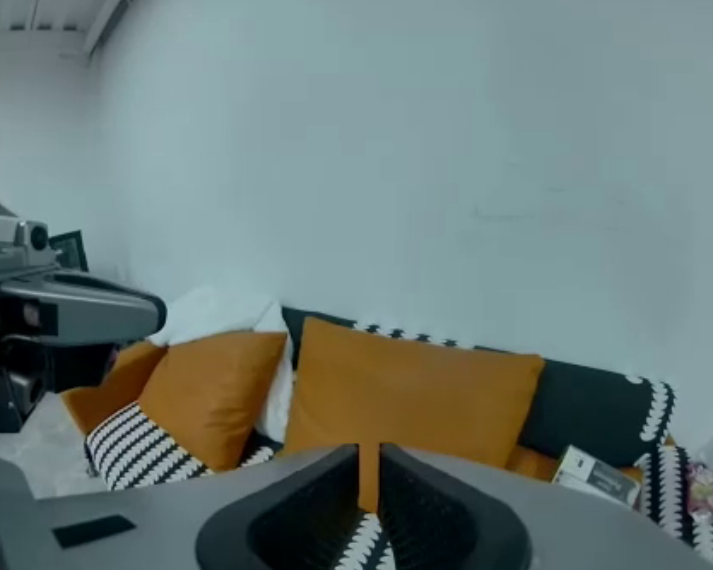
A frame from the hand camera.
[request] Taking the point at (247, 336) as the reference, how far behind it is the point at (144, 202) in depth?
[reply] 522 millimetres.
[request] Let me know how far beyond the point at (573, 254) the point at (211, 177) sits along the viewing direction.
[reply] 447 millimetres.
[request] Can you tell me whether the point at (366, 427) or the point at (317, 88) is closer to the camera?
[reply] The point at (366, 427).
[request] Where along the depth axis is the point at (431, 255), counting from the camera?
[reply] 560 millimetres.
